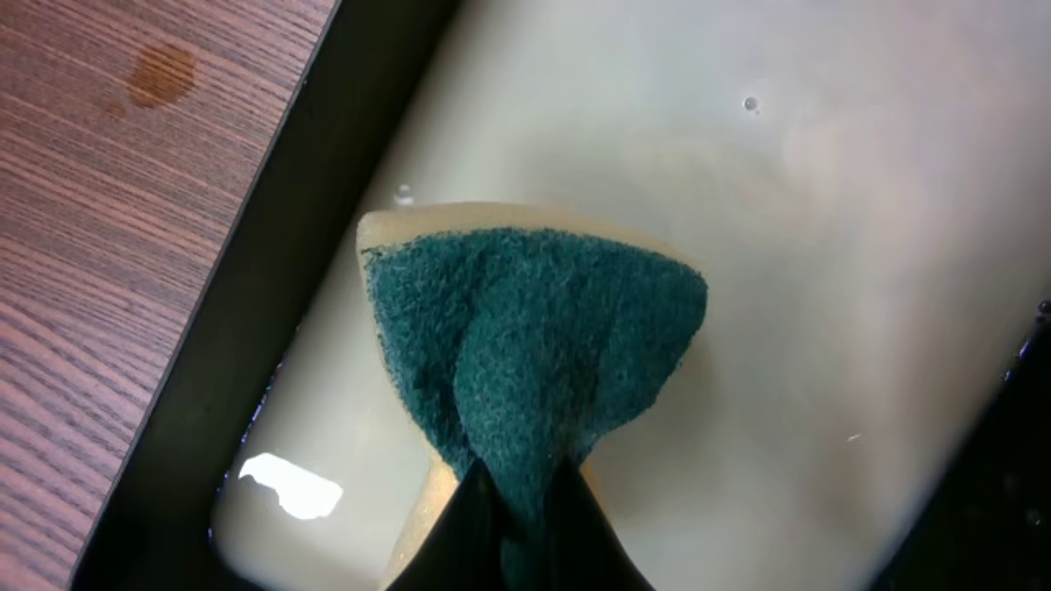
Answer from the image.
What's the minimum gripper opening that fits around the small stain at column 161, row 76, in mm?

17 mm

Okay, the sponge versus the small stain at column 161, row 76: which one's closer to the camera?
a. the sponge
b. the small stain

a. the sponge

